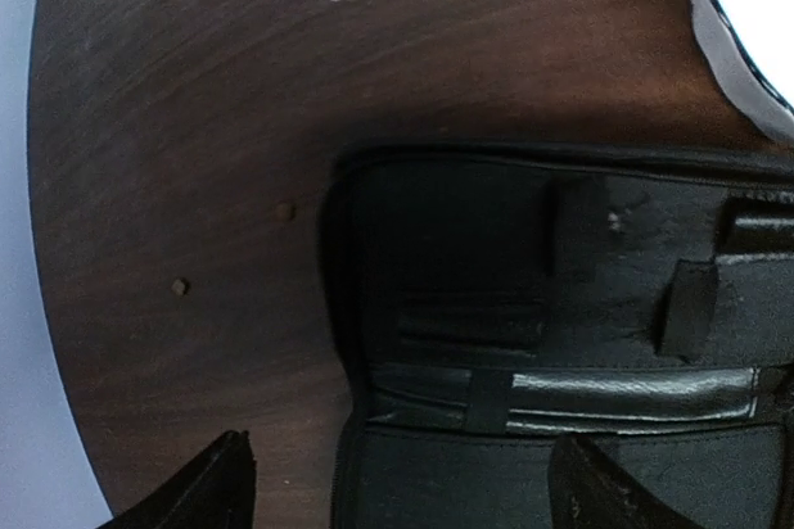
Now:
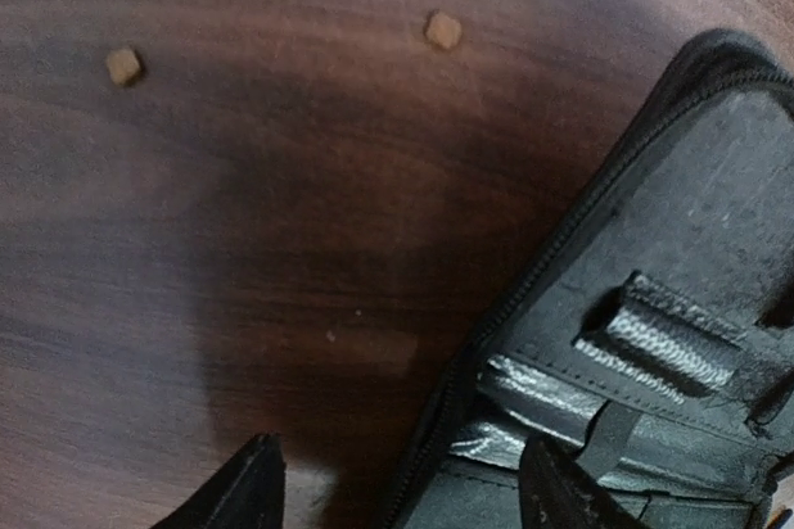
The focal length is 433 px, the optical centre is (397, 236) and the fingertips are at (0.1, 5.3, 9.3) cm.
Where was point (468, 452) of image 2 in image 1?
[382, 421]
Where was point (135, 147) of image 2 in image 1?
[198, 318]
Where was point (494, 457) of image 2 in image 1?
[401, 421]
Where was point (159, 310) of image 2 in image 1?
[230, 383]
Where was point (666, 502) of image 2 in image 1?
[608, 440]
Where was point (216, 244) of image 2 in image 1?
[240, 347]
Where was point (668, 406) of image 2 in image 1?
[525, 361]
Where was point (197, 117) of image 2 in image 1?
[216, 296]
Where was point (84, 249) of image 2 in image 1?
[193, 367]
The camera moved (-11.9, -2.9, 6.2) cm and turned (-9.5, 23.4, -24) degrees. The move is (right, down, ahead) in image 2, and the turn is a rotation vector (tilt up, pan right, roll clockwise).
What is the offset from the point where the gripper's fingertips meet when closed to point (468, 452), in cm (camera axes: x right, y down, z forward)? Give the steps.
Match in image 1: (382, 421)
Lens distortion: noticeable, but triangulation still works here
Without the rotation = (382, 421) rotated by (9.5, -23.4, 24) degrees = (134, 299)
Disparity in x = 134 - 468 = -334 px
Pixels from centre = 134 - 397 = -263 px
Depth = (focal length * move right - pixels from centre * move ahead) / disparity = (433 * (-11.9) - (-263) * 6.2) / (-334) = (-5152.7 - (-1630.6)) / (-334) = -3522.1 / (-334) = 10.5 cm
Right of the camera: about 1.9 cm
Down from the camera: about 5.8 cm
Offset = (right, down, depth) - fingertips = (1.9, 5.8, 10.5) - (0.1, 5.3, 9.3) = (1.8, 0.5, 1.2) cm
Between the fingers? maybe
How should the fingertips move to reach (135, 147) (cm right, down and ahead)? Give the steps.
Match in image 1: (198, 318)
Lens distortion: too large to triangulate
Depth: about 8.6 cm
Right of the camera: about -6.0 cm
Down from the camera: about -2.1 cm
Offset = (right, down, depth) - fingertips = (-6.0, -2.1, 8.6) - (0.1, 5.3, 9.3) = (-6.1, -7.4, -0.7) cm
Between the fingers? no
